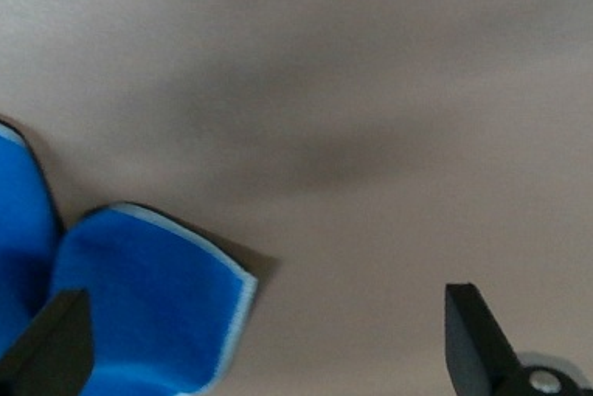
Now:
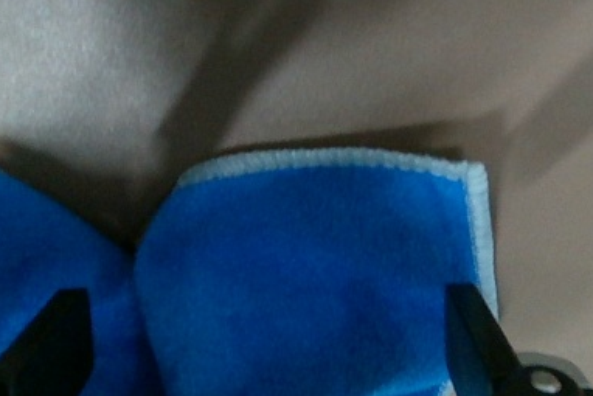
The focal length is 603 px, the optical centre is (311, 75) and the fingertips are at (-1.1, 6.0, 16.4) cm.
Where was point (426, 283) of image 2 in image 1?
[198, 328]
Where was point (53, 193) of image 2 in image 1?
[45, 178]
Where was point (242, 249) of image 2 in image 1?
[123, 257]
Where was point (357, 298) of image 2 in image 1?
[162, 312]
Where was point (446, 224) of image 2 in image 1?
[224, 300]
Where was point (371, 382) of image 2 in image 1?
[142, 356]
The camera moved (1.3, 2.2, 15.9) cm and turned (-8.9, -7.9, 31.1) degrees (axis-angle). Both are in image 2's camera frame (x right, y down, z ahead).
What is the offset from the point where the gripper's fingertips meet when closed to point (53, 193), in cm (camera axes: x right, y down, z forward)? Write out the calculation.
Same point in image 1: (45, 178)
Lens distortion: small
Without the rotation = (45, 178) rotated by (8.9, 7.9, -31.1) degrees = (201, 178)
Disparity in x = 201 - 53 = 148 px
Pixels from centre = 201 - 311 = -110 px
Depth = (focal length × move right - pixels from centre × move ahead) / disparity = (603 × 1.3 - (-110) × 15.9) / 148 = (783.9 - (-1749)) / 148 = 2532.9 / 148 = 17.1 cm
Right of the camera = (x - centre x) × depth / focal length = (53 - 311) × 17.1 / 603 = -7.3 cm
Down from the camera = (y - centre y) × depth / focal length = (193 - 75) × 17.1 / 603 = 3.3 cm
From the fingertips = (right, down, depth) - fingertips = (-7.3, 3.3, 17.1) - (-1.1, 6.0, 16.4) = (-6.2, -2.7, 0.7) cm
Would closing now pinch that exact spot? no
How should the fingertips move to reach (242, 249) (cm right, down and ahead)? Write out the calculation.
Same point in image 1: (123, 257)
Lens distortion: small
Without the rotation = (123, 257) rotated by (8.9, 7.9, -31.1) degrees = (301, 204)
Disparity in x = 301 - 242 = 59 px
Pixels from centre = 301 - 311 = -10 px
Depth = (focal length × move right - pixels from centre × move ahead) / disparity = (603 × 1.3 - (-10) × 15.9) / 59 = (783.9 - (-159)) / 59 = 942.9 / 59 = 16.0 cm
Right of the camera = (x - centre x) × depth / focal length = (242 - 311) × 16.0 / 603 = -1.8 cm
Down from the camera = (y - centre y) × depth / focal length = (249 - 75) × 16.0 / 603 = 4.6 cm
From the fingertips = (right, down, depth) - fingertips = (-1.8, 4.6, 16.0) - (-1.1, 6.0, 16.4) = (-0.7, -1.4, -0.4) cm
Would closing now pinch that exact spot? maybe
